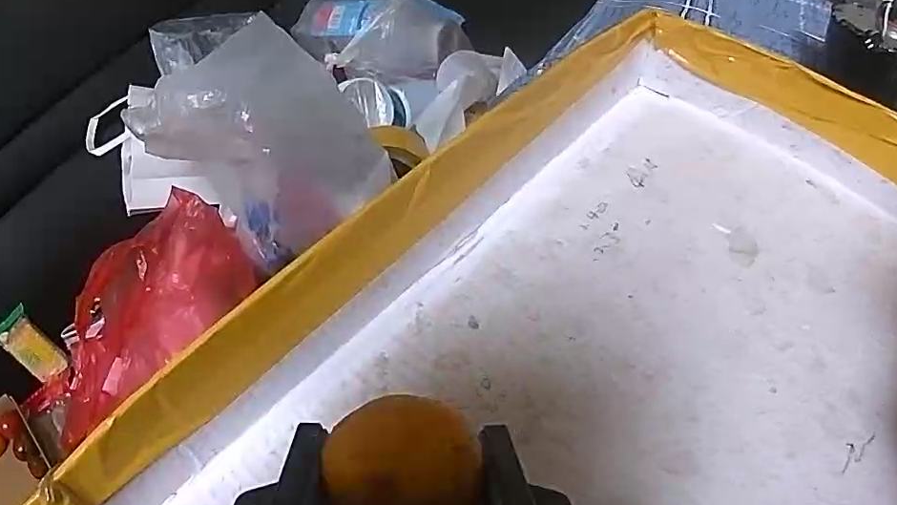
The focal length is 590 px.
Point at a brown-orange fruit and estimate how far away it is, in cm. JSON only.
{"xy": [400, 459], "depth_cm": 9.7}
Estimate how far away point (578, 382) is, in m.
0.168
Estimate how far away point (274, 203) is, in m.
0.500
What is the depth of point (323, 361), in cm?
17.5
